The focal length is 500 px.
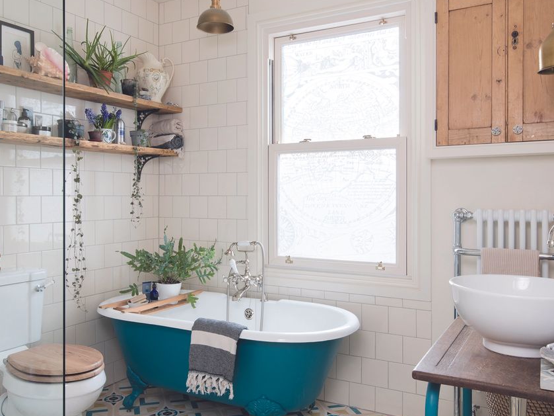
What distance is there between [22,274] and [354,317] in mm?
1974

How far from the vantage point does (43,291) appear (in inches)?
54.0

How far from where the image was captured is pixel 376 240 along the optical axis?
318cm

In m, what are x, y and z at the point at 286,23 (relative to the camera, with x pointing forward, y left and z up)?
(3.38, -0.06, 1.25)

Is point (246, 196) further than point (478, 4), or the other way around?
point (246, 196)

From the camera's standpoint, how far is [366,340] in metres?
3.17

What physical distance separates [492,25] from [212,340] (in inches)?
88.5

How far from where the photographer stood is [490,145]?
107 inches

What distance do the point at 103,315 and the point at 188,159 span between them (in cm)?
132

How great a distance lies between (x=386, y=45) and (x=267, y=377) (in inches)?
83.5

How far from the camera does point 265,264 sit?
3.47m

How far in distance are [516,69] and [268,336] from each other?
1.90 metres

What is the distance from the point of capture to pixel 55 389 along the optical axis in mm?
1319

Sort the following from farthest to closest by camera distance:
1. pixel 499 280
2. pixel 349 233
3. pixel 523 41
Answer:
pixel 349 233
pixel 523 41
pixel 499 280

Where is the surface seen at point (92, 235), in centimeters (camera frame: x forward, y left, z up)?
(338, 127, -19)

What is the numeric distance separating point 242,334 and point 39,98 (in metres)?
1.64

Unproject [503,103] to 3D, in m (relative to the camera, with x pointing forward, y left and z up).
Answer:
(2.68, -1.20, 0.55)

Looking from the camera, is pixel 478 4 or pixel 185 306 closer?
pixel 478 4

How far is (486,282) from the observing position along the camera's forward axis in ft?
6.22

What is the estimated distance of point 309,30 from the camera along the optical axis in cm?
338

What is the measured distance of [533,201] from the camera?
2.72 m

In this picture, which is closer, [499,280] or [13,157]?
[13,157]

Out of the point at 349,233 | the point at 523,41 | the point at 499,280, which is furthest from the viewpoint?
the point at 349,233
